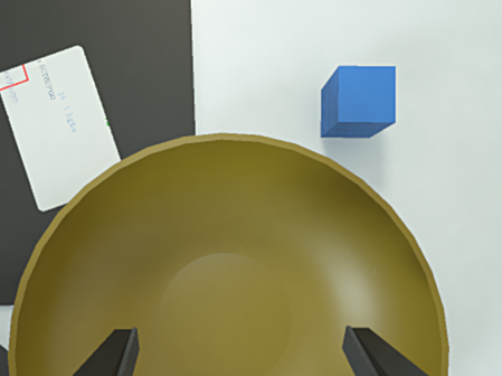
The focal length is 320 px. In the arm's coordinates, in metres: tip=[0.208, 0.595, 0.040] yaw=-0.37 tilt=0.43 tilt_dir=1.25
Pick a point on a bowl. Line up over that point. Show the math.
Bowl: pixel (225, 288)
Going straight down, the gripper lands at: (233, 296)
Gap right in the picture ~ -0.004 m
Gap up in the picture ~ 0.005 m
Picture right, in the arm's axes = (cos(yaw), sin(yaw)) = (cos(-0.37), sin(-0.37)) = (0.932, -0.362)
Picture up, in the arm's axes = (-sin(yaw), cos(yaw)) = (0.362, 0.932)
Move = gap right * picture right + gap up * picture up = -0.004 * (0.932, -0.362) + 0.005 * (0.362, 0.932) = (-0.002, 0.006) m
Target = tip + move = (0.208, 0.595) + (-0.002, 0.006) = (0.206, 0.601) m
Length of the move = sqrt((-0.002)**2 + 0.006**2) = 0.006 m
Lined up before the move (within 0.02 m)? 0.006 < 0.02, so yes
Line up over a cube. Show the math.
Cube: pixel (358, 102)
Going straight down, the gripper lands at: (233, 296)
Gap right in the picture ~ 0.063 m
Gap up in the picture ~ 0.101 m
Picture right, in the arm's axes = (cos(yaw), sin(yaw)) = (cos(-0.37), sin(-0.37)) = (0.932, -0.362)
Picture up, in the arm's axes = (-sin(yaw), cos(yaw)) = (0.362, 0.932)
Move = gap right * picture right + gap up * picture up = 0.063 * (0.932, -0.362) + 0.101 * (0.362, 0.932) = (0.095, 0.071) m
Target = tip + move = (0.208, 0.595) + (0.095, 0.071) = (0.303, 0.666) m
Length of the move = sqrt(0.095**2 + 0.071**2) = 0.119 m
Lined up before the move (within 0.02 m)? 0.119 >= 0.02, so no
